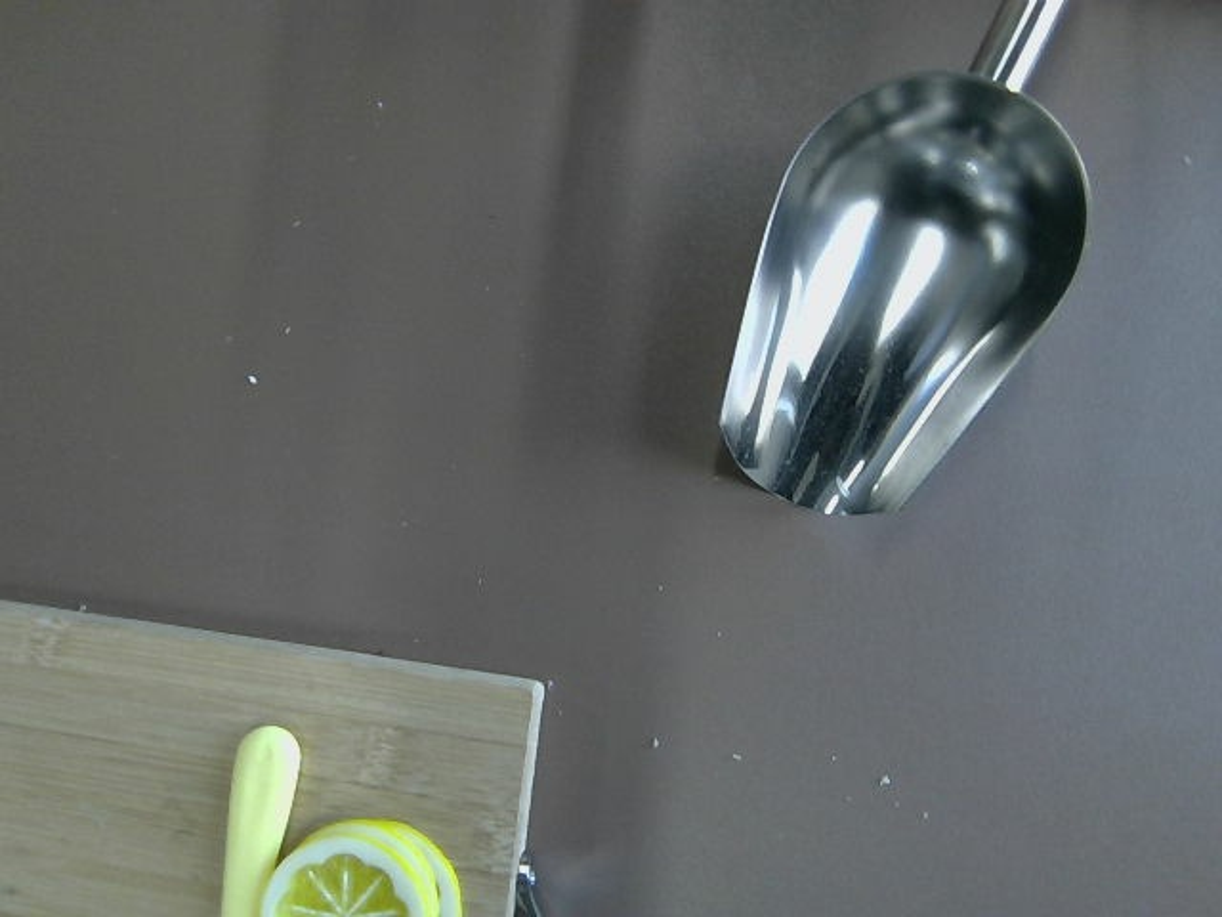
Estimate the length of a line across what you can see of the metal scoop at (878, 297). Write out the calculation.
Actual size ~ 14.7 cm
Opposite edges: (752, 476), (1022, 94)
Size in pixels = sqrt((1022 - 752)**2 + (476 - 94)**2) = 468 px
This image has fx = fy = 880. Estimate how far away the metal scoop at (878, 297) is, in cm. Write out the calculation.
Distance from the camera = focal length * actual size / size in pixels = 880 * 14.7 / 468 = 27.6 cm
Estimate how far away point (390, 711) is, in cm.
31.1
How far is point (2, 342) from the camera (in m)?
0.354
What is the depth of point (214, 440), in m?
0.342
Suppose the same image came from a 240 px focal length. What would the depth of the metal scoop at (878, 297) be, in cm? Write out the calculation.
Distance from the camera = focal length * actual size / size in pixels = 240 * 14.7 / 468 = 7.5 cm
